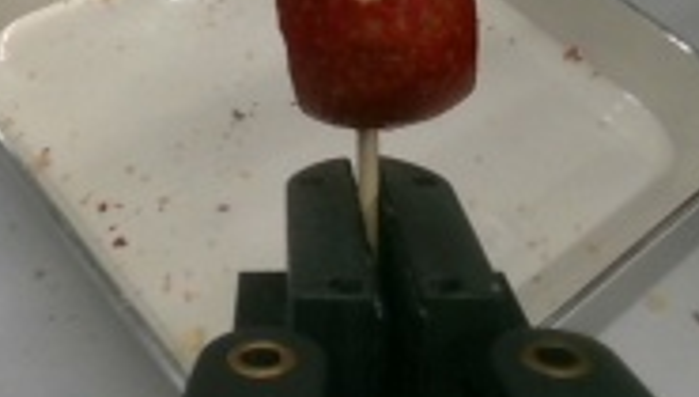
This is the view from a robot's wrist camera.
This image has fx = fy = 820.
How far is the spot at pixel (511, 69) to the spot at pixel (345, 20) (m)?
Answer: 0.15 m.
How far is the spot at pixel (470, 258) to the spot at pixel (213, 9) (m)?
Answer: 0.15 m.
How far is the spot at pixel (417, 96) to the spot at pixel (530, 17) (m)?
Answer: 0.16 m.
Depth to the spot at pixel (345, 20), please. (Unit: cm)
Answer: 7 cm.
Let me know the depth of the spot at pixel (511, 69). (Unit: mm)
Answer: 217 mm.
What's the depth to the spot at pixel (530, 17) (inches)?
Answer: 9 in.
